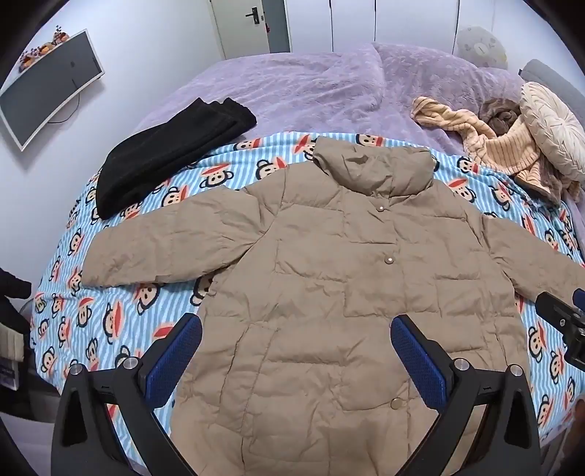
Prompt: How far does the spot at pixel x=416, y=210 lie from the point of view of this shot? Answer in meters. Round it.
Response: 0.37 meters from the camera.

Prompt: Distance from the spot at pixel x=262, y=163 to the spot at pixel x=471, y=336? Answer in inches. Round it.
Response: My estimate is 20 inches.

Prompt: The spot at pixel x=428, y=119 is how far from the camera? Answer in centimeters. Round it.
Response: The spot at pixel x=428, y=119 sits about 52 centimeters away.

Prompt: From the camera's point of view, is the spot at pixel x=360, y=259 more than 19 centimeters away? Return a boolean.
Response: True

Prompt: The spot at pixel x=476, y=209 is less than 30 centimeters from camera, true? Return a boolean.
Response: False

